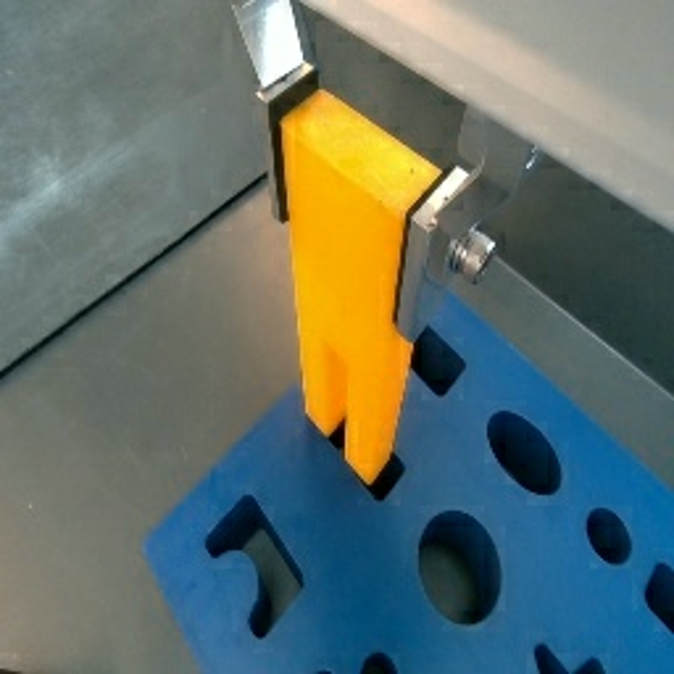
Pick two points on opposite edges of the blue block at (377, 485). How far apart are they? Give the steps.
Actual span ~ 25.6 cm
Opposite edges: (198, 485), (662, 485)
Apparent span = 662 - 198 = 464 px
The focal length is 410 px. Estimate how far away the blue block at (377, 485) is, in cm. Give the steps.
Distance from the camera = focal length * actual span / apparent span = 410 * 25.6 / 464 = 22.6 cm
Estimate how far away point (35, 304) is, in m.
0.330
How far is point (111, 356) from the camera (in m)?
0.327
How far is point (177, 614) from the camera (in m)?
0.200
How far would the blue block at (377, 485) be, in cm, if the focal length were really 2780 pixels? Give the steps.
Distance from the camera = focal length * actual span / apparent span = 2780 * 25.6 / 464 = 153.4 cm
